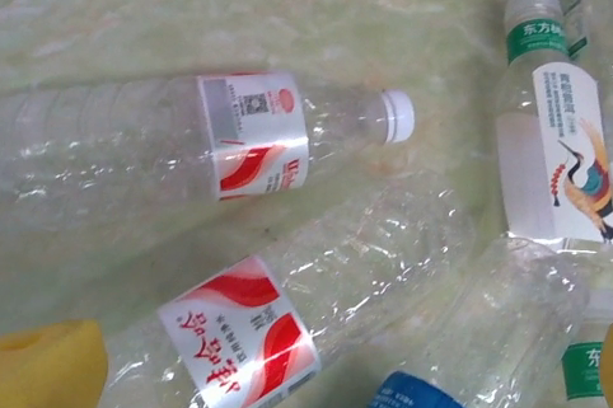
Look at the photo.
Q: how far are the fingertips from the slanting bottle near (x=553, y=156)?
About 22.8 centimetres.
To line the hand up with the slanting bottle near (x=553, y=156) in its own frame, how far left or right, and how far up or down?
11.5 centimetres to the right / 6.6 centimetres down.
